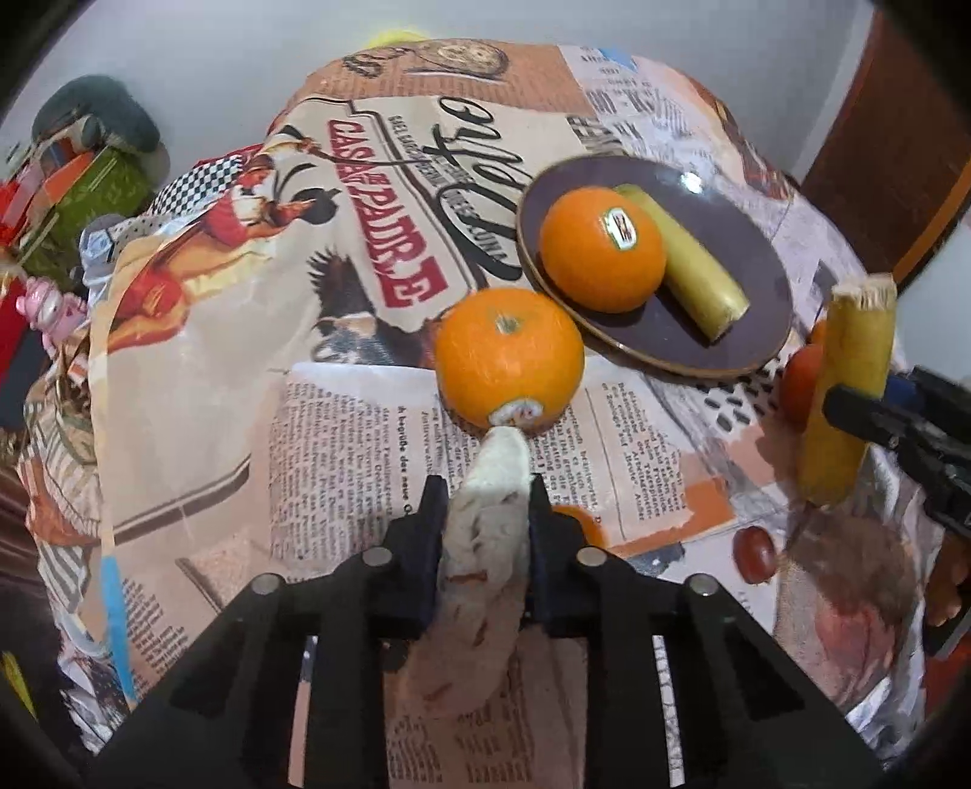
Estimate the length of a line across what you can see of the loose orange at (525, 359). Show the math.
True size ≈ 6.0 cm
Opposite edges: (433, 364), (584, 357)
Apparent size = sqrt((584 - 433)^2 + (364 - 357)^2) = 151 px
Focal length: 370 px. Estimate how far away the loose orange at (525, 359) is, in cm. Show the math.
Distance = focal length * true size / apparent size = 370 * 6.0 / 151 = 14.7 cm
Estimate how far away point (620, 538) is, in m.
0.142
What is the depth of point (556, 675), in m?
0.110
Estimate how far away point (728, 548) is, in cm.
13.5
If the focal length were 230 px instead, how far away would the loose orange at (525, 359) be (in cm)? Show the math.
Distance = focal length * true size / apparent size = 230 * 6.0 / 151 = 9.1 cm
